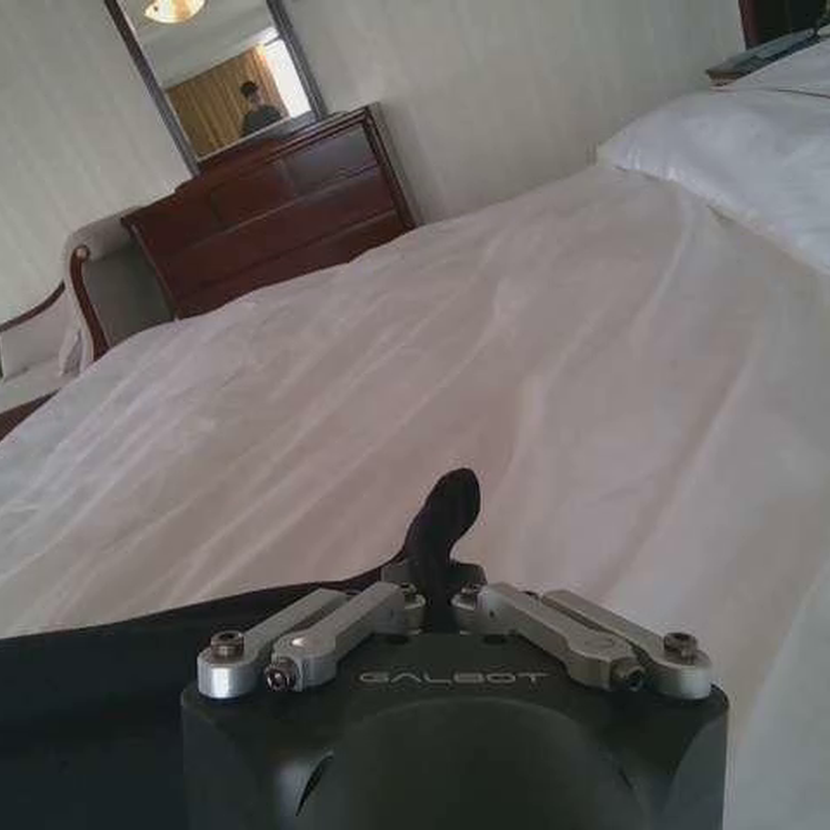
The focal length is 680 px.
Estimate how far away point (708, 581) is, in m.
0.329
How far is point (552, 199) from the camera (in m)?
1.161
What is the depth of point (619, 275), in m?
0.672
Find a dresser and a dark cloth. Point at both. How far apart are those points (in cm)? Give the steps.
Dresser: at (291, 206), depth ≈ 282.2 cm
Dark cloth: at (263, 116), depth ≈ 309.4 cm
Offset in the image plane ≈ 53.1 cm
Depth offset = 309.4 − 282.2 = 27.2 cm
Total distance = √(offset in the image plane² + depth offset²) = √(53.1² + 27.2²) = 59.7 cm
